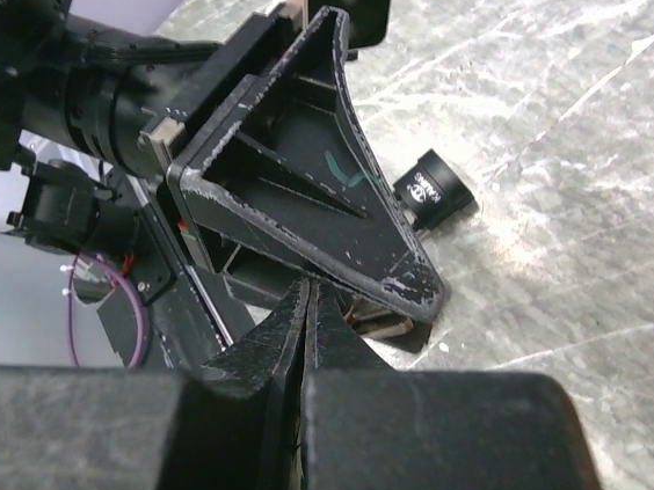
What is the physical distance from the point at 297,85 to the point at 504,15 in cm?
35.7

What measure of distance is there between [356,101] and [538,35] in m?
0.179

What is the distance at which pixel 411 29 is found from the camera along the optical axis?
18.25 inches

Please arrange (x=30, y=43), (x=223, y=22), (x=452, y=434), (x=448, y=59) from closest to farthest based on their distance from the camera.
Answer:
(x=452, y=434) < (x=30, y=43) < (x=448, y=59) < (x=223, y=22)

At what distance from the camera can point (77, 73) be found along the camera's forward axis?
6.75 inches

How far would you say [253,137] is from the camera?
14.5 centimetres

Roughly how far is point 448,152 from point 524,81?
90 mm

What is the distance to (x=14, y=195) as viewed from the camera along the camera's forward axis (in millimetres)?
409

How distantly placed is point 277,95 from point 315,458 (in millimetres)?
138

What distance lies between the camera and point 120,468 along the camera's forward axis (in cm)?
3.0

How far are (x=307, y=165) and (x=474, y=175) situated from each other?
0.937 ft

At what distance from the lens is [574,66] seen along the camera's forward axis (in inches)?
15.14

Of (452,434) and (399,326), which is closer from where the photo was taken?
(452,434)

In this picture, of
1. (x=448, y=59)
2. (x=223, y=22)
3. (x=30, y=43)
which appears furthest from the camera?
(x=223, y=22)

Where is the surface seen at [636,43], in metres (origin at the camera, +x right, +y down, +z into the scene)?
(0.255, -0.167, 0.368)

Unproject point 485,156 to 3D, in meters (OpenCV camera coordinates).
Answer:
(0.139, -0.078, 0.399)

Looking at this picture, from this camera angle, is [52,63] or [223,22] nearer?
[52,63]

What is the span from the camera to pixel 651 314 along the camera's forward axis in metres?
0.321

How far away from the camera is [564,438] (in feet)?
0.103

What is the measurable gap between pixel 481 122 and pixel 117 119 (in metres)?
0.329

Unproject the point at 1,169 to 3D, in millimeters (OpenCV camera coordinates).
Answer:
(-154, -36, 212)

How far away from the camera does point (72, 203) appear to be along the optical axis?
1.483 ft

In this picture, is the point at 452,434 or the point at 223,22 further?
the point at 223,22
